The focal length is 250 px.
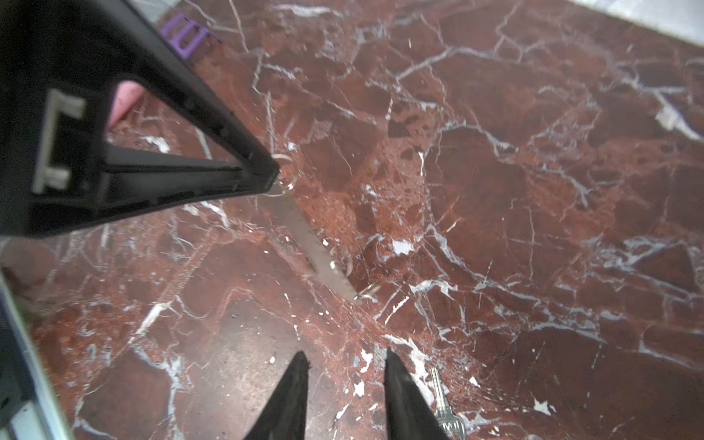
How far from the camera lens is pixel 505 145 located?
26.5cm

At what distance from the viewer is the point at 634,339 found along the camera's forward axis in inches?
7.81

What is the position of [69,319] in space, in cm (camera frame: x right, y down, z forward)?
(-30.4, 10.2, 27.5)

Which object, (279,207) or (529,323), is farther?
(279,207)

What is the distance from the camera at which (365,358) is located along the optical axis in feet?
0.727

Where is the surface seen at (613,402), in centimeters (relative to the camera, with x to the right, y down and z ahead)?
(20.7, 12.8, 18.9)

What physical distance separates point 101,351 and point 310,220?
252 mm

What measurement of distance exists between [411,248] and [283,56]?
30.9 cm

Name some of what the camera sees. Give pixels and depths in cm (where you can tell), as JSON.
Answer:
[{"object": "keys", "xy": [442, 396], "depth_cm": 20.3}, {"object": "keyring", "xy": [305, 231]}]

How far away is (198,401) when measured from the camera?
0.755 ft

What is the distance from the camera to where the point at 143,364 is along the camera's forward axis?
0.248 meters

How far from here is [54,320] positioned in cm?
27.8

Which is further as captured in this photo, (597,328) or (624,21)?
(624,21)

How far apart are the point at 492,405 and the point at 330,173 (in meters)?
0.247

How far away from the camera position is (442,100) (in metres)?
0.293

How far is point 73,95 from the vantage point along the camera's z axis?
0.058m

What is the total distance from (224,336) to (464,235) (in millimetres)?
253
